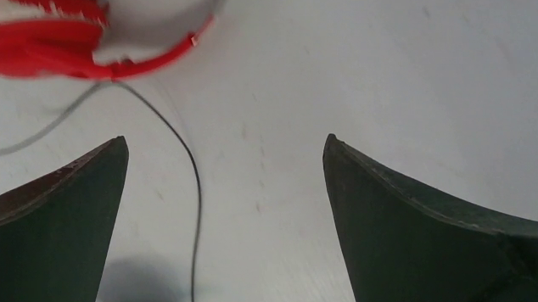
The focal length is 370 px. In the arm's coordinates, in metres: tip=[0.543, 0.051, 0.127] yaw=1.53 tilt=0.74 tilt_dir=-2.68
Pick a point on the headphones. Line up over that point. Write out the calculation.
Headphones: pixel (33, 24)
Spot straight below the gripper: (291, 90)
Offset right in the picture ≈ -0.148 m
Offset up in the picture ≈ 0.045 m
Picture right, in the arm's axes = (cos(yaw), sin(yaw)) = (cos(1.53), sin(1.53)) = (0.041, 0.999)
Picture up, in the arm's axes = (-sin(yaw), cos(yaw)) = (-0.999, 0.041)
Move = offset right · picture right + offset up · picture up = -0.148 · (0.041, 0.999) + 0.045 · (-0.999, 0.041) = (-0.051, -0.146) m
Goal = tip + move = (0.543, 0.051) + (-0.051, -0.146) = (0.492, -0.095) m
Length of the move = √((-0.051)² + (-0.146)²) = 0.155 m
Lined up to begin with (within 0.02 m)? 0.155 ≥ 0.02, so no
